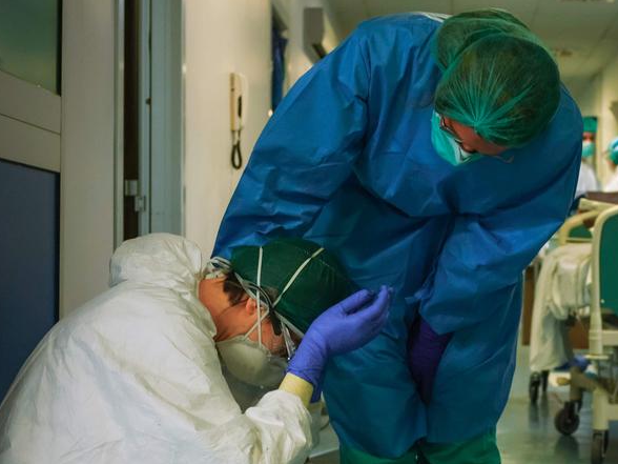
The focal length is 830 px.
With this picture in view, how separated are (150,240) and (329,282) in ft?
0.92

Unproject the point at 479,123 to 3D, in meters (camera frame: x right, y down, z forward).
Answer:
(0.27, -0.17, 1.30)

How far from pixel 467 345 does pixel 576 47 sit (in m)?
7.70

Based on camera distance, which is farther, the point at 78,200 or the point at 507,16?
the point at 78,200

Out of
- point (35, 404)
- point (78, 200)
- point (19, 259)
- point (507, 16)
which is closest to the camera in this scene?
point (35, 404)

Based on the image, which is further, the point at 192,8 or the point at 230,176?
the point at 230,176

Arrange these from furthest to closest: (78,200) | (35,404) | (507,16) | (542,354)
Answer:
(542,354), (78,200), (507,16), (35,404)

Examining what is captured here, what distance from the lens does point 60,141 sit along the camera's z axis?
1.89 metres

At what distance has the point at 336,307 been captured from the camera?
1.24 m

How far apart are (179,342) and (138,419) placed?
0.11m

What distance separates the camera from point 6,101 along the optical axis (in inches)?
63.9

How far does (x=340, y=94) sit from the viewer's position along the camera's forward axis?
1436 mm

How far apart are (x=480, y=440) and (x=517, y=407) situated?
7.77 ft

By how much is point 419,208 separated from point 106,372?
0.72 metres

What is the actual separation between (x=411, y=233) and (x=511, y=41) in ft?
1.49

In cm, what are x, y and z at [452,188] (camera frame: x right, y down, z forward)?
(26, -8, 150)

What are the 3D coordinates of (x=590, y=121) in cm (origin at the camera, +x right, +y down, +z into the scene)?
(339, -133, 995)

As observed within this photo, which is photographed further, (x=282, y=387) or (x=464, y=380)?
(x=464, y=380)

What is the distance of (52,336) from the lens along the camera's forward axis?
1.09 m

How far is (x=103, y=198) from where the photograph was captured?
2180mm

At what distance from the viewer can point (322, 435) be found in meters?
3.23

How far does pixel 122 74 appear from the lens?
232 centimetres

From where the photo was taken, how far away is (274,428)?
104cm
